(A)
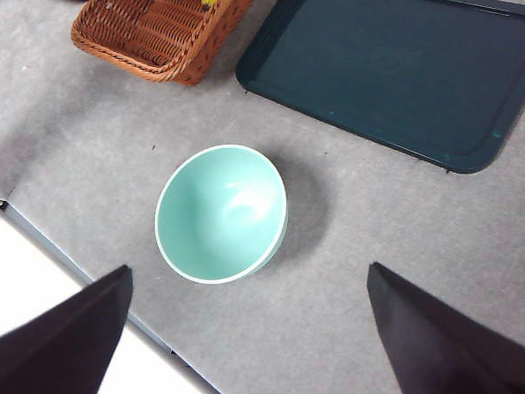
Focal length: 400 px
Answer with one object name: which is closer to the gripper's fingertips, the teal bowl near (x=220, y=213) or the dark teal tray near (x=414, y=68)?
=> teal bowl
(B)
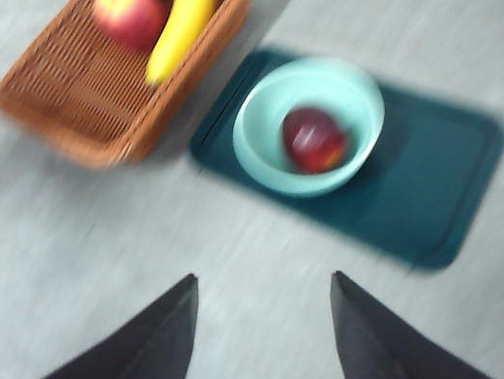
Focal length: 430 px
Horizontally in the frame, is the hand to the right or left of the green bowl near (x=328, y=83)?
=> left
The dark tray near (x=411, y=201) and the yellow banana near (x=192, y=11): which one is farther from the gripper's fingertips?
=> yellow banana
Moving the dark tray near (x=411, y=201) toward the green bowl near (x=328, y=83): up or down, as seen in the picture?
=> up
